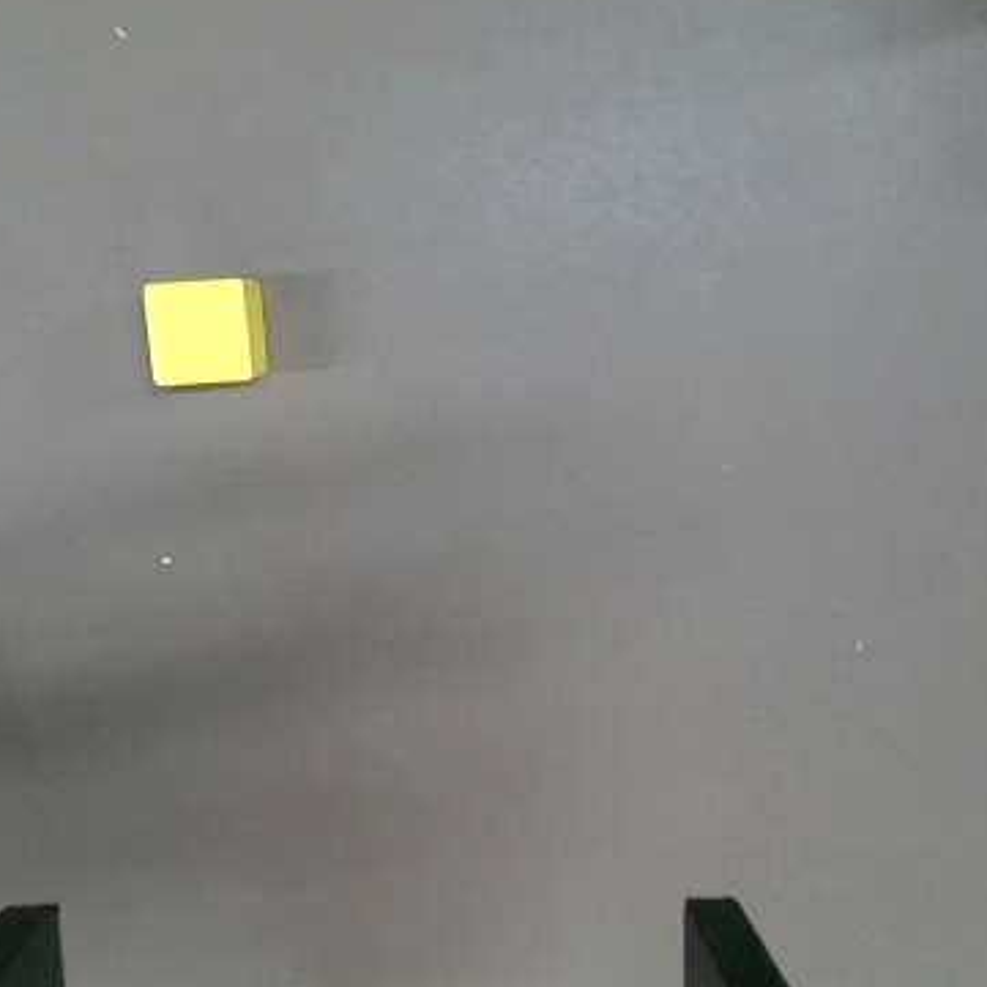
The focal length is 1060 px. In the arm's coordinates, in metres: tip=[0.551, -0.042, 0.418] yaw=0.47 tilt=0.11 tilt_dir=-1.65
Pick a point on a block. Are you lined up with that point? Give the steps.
Block: at (206, 329)
Going straight down, the gripper lands at: (458, 484)
Offset right in the picture ≈ -0.119 m
Offset up in the picture ≈ 0.086 m
Picture right, in the arm's axes = (cos(yaw), sin(yaw)) = (cos(0.47), sin(0.47)) = (0.892, 0.453)
Picture up, in the arm's axes = (-sin(yaw), cos(yaw)) = (-0.453, 0.892)
Move = offset right × picture right + offset up × picture up = -0.119 × (0.892, 0.453) + 0.086 × (-0.453, 0.892) = (-0.145, 0.023) m
Goal = tip + move = (0.551, -0.042) + (-0.145, 0.023) = (0.406, -0.019) m
Distance to move = √((-0.145)² + 0.023²) = 0.147 m
Lined up (within 0.02 m)? 0.147 ≥ 0.02, so no
